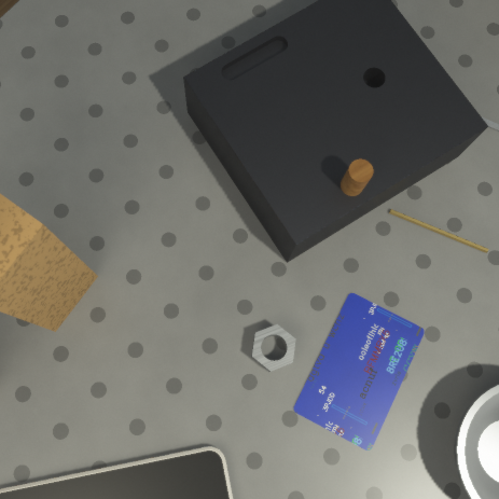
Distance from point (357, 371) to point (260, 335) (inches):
3
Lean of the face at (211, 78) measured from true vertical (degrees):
90
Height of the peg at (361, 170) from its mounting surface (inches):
1
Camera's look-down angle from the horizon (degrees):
77
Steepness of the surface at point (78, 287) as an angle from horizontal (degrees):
90
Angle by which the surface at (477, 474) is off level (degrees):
41
